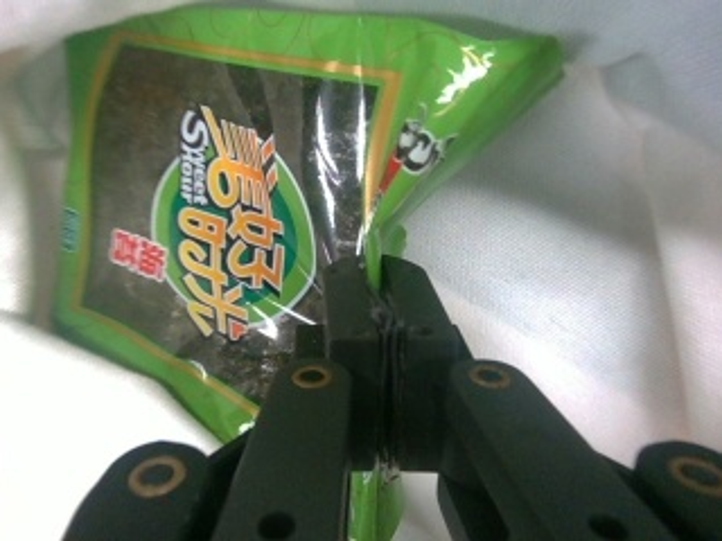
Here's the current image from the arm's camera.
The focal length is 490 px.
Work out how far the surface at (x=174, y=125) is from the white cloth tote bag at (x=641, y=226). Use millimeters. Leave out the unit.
114
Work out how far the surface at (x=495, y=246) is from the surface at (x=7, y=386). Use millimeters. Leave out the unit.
131
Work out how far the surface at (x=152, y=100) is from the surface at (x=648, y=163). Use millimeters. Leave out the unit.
114
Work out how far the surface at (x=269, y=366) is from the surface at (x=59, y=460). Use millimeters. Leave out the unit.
63
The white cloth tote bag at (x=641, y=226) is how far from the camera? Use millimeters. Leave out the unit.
125
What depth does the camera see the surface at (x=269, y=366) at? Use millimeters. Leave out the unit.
99
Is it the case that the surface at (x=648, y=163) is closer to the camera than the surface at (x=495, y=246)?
Yes.
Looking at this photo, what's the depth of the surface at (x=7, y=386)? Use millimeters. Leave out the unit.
116
